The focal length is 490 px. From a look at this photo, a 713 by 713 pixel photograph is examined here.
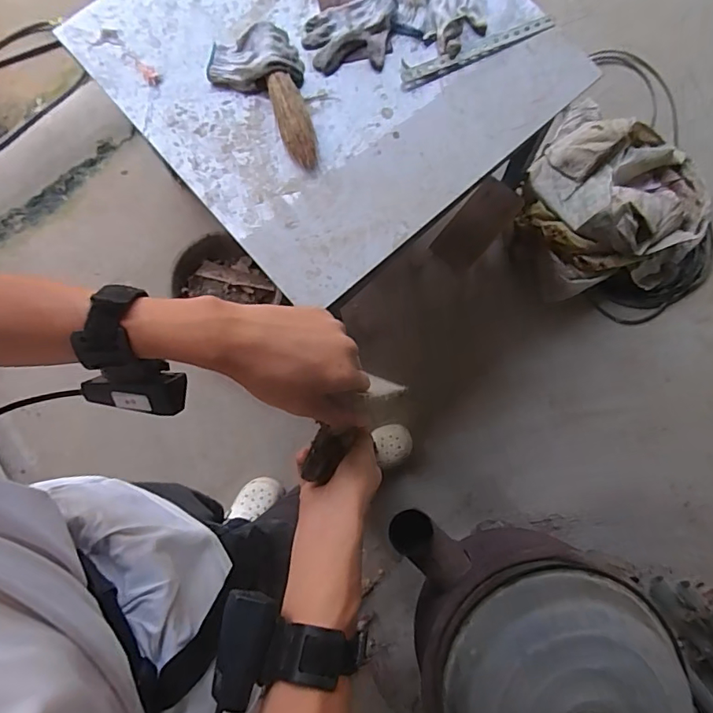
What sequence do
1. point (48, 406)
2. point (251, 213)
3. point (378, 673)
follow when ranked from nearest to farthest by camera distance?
point (251, 213) < point (378, 673) < point (48, 406)

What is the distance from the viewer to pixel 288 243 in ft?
3.23

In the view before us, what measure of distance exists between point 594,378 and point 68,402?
1584 millimetres

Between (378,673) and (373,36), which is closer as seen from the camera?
(373,36)

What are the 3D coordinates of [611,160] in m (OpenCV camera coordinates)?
(0.771, -0.586, 1.452)

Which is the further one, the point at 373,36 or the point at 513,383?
the point at 513,383

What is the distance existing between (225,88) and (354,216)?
1.249 ft

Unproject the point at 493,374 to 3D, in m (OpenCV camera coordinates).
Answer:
(0.448, 0.060, 1.564)

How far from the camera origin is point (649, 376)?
150.0cm

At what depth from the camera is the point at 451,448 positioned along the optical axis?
153.9cm

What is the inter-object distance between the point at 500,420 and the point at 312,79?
3.496 ft

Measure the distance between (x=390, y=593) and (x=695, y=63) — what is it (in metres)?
2.08

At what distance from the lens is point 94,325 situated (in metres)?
0.34

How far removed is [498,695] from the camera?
0.76 metres

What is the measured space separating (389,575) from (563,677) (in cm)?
72.7

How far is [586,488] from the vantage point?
4.550ft

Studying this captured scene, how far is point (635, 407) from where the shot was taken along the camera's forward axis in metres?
1.39

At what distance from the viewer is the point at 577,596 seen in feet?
2.62

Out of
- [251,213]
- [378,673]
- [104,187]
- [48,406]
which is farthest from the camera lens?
[104,187]

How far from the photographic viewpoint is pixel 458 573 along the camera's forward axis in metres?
0.96

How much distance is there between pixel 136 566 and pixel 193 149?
2.769 ft

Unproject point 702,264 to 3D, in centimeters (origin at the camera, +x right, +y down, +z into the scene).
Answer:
(110.9, -29.2, 151.4)
